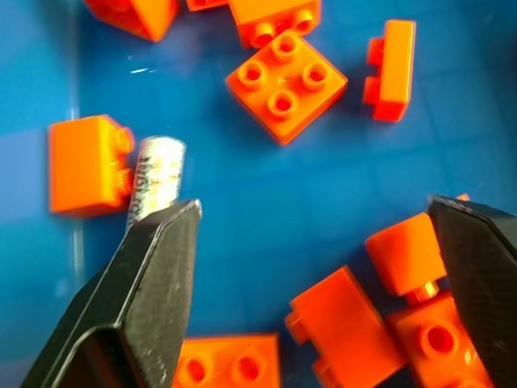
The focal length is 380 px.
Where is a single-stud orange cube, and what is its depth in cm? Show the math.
Location: (91, 176)
Endpoints: (90, 116), (92, 215)
Apparent size = √((92 − 90)² + (215 − 116)²) = 99 px
Physical size ≈ 3.1 cm
Distance = focal length × physical size / apparent size = 380 × 3.1 / 99 = 11.9 cm
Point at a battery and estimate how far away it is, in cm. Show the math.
Location: (158, 176)
Endpoints: (134, 181), (179, 189)
Apparent size = √((179 − 134)² + (189 − 181)²) = 46 px
Physical size ≈ 1.4 cm
Distance = focal length × physical size / apparent size = 380 × 1.4 / 46 = 11.6 cm
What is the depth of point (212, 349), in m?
0.103
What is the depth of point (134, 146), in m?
0.133
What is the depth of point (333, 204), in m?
0.121
